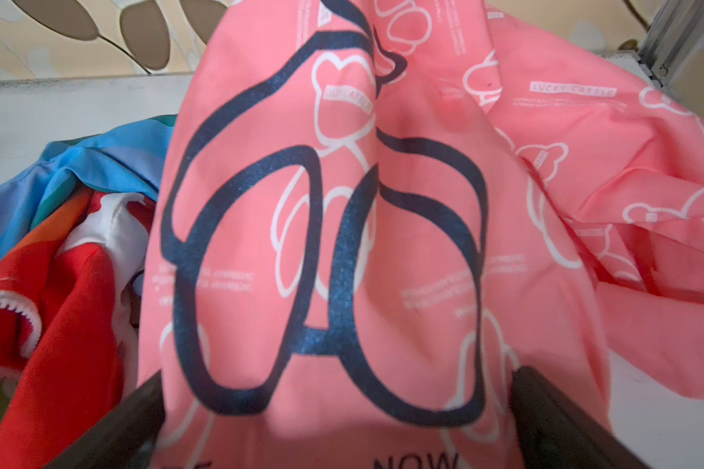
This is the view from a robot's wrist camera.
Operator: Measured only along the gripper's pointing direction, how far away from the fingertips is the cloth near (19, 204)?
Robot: 0.119 m ahead.
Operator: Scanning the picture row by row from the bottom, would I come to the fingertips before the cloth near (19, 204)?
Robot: Yes.
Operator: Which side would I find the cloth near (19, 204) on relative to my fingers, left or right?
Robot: I'm going with left.
